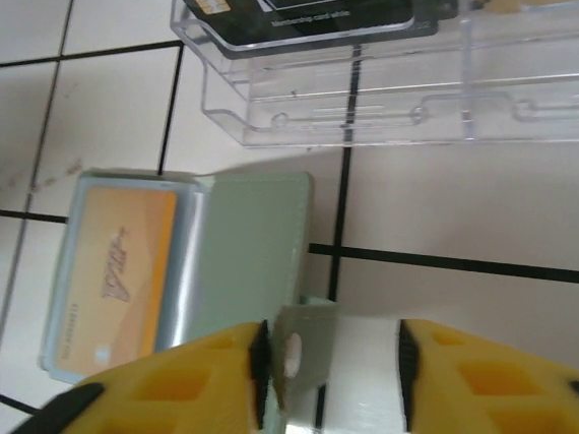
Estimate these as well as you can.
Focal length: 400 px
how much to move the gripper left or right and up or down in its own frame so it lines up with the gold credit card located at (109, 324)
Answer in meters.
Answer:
0.102 meters left / 0.064 meters down
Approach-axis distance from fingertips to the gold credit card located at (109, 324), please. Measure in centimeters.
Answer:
7.0 centimeters
